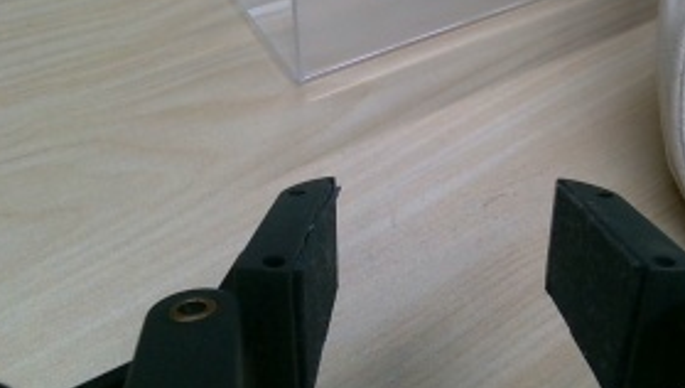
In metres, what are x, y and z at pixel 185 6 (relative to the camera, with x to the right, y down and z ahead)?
(-0.057, -0.069, 0.209)

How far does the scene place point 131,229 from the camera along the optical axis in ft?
0.50

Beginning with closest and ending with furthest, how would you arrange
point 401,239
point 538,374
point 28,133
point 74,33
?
point 538,374
point 401,239
point 28,133
point 74,33

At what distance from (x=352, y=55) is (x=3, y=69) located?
0.366ft

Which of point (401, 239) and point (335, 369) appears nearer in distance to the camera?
point (335, 369)

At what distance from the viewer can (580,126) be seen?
17.8cm

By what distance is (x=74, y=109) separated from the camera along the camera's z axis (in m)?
0.18

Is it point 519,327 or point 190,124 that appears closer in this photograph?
point 519,327

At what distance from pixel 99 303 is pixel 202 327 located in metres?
0.08

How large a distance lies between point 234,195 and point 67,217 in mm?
44

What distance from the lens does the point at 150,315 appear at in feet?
0.24

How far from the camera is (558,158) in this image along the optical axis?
6.69 inches

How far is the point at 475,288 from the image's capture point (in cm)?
14.2

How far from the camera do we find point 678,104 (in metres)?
0.15

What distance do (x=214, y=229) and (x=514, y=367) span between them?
3.48 inches

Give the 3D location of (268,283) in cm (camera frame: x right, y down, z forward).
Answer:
(-1.0, 1.3, 7.7)

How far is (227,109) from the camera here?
17.9 cm

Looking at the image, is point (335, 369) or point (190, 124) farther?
point (190, 124)

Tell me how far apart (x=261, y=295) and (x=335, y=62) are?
4.87 inches

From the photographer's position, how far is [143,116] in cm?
17.7

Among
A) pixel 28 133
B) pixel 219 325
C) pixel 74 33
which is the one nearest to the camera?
pixel 219 325

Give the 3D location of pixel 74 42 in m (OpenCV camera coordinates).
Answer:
(-0.089, -0.051, 0.195)

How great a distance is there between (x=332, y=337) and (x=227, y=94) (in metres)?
0.09
